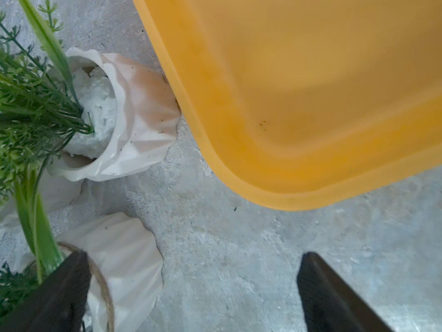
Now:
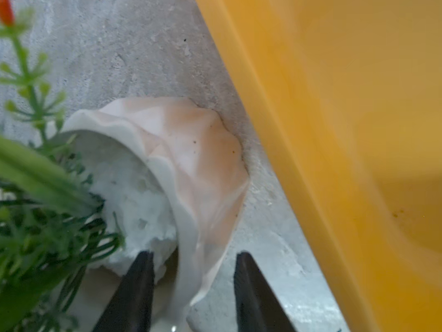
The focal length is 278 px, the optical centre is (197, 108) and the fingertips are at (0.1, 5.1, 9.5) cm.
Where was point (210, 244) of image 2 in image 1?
[136, 116]
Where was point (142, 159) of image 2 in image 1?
[99, 66]
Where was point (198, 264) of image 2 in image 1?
[126, 121]
